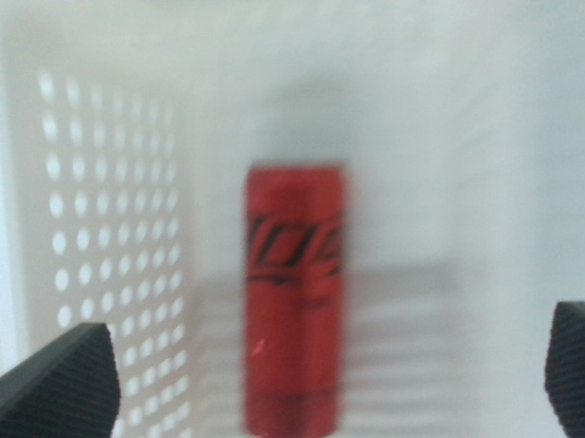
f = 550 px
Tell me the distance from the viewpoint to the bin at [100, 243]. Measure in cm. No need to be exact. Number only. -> 25
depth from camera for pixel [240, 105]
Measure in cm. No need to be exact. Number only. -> 33
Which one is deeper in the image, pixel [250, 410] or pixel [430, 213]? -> pixel [430, 213]
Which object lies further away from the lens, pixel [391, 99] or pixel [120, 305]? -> pixel [391, 99]
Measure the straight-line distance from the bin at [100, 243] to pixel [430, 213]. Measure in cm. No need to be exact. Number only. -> 17
